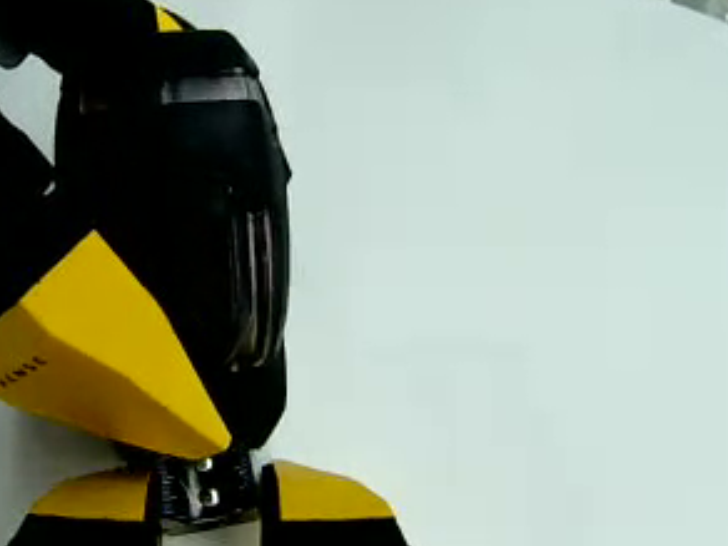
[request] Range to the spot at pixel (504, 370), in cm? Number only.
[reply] 17.1
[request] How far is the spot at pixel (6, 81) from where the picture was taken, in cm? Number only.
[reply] 21.1
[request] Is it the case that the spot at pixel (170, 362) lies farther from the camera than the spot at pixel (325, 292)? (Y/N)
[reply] N.
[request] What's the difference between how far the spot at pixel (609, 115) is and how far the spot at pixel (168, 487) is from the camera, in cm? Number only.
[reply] 18.6
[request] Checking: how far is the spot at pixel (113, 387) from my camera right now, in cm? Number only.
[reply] 7.2
